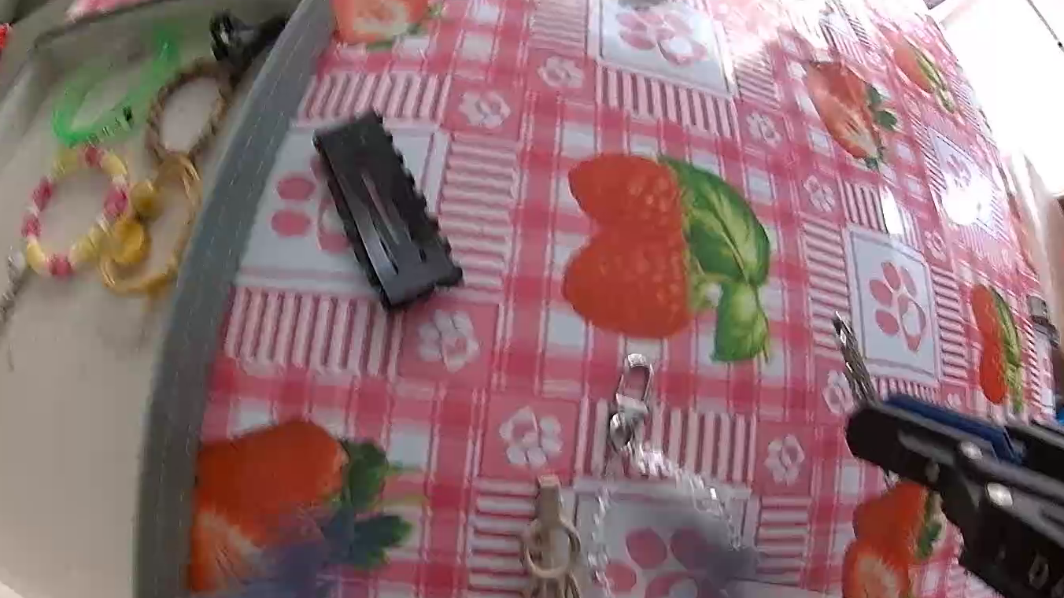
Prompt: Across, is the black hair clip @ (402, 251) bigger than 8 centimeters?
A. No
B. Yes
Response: A.

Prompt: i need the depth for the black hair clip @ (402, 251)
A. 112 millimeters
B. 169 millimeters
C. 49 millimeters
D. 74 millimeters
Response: B.

